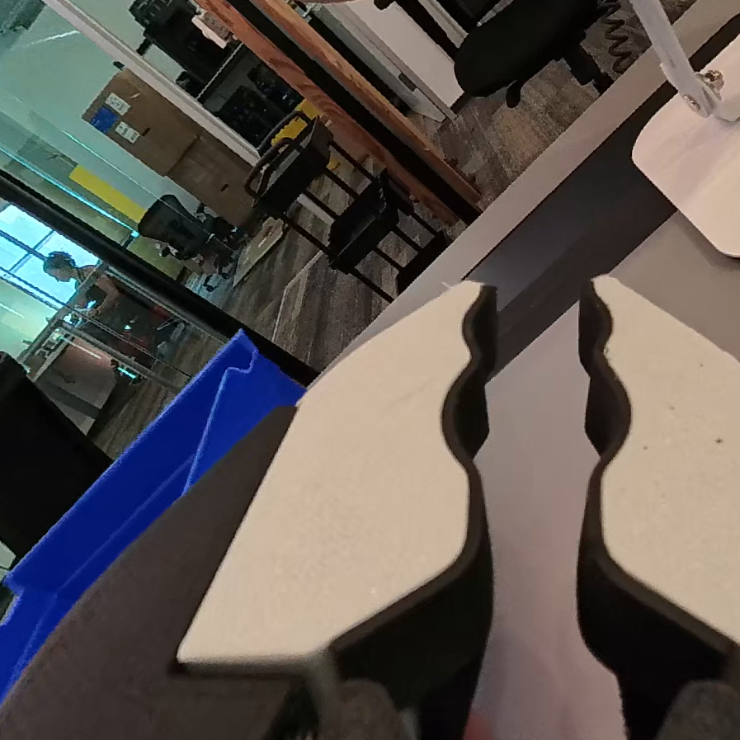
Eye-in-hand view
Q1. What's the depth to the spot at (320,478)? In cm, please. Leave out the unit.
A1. 8.6

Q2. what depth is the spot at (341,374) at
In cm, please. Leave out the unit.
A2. 10.3

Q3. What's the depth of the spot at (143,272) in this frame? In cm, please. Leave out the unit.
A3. 168.1

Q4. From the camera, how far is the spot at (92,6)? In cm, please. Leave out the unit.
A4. 497.5

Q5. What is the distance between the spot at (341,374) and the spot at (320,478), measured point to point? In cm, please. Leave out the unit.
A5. 2.1

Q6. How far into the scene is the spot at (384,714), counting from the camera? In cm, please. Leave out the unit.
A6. 6.0

